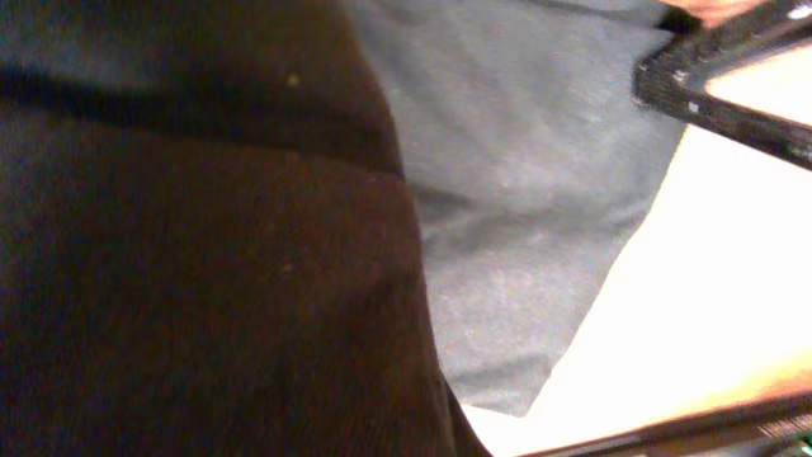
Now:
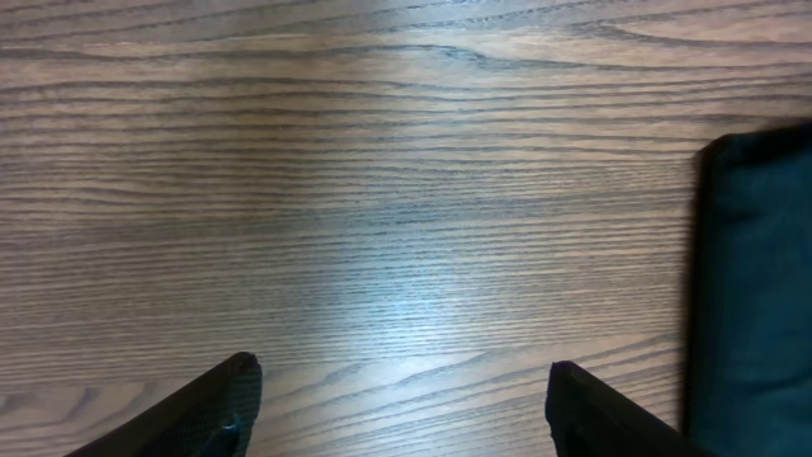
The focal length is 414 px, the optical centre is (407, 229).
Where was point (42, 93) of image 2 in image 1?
out of view
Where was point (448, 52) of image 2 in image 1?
out of view
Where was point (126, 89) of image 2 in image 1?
out of view
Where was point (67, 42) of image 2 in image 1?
out of view
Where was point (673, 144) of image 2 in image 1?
out of view
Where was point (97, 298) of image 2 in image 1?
out of view
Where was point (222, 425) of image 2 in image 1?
on the gripper
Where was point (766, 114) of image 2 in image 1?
out of view
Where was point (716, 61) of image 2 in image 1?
out of view
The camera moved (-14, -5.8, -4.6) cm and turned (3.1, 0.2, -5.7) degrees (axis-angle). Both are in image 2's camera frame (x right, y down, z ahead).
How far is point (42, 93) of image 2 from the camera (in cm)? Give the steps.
In image 1: out of view, so can't triangulate
Depth by eye ~ 15.7 cm
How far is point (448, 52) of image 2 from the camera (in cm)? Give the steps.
In image 1: out of view, so can't triangulate
Depth by eye ~ 16.4 cm
